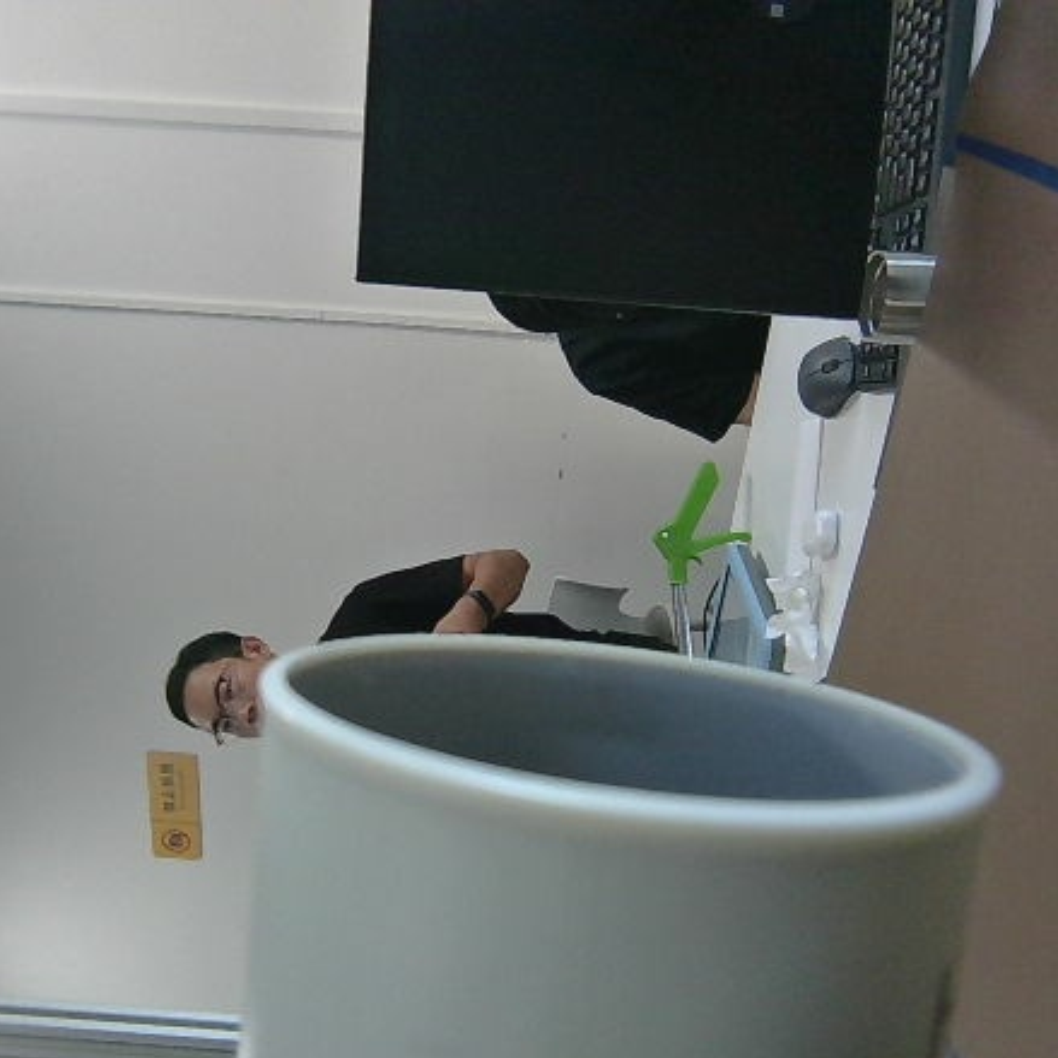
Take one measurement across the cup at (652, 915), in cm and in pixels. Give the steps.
True span ≈ 7.9 cm
Endpoints: (253, 889), (960, 936)
Span in pixels = √((960 - 253)² + (936 - 889)²) = 709 px
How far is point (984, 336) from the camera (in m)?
0.60
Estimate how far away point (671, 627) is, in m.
2.09
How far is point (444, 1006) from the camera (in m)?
0.11
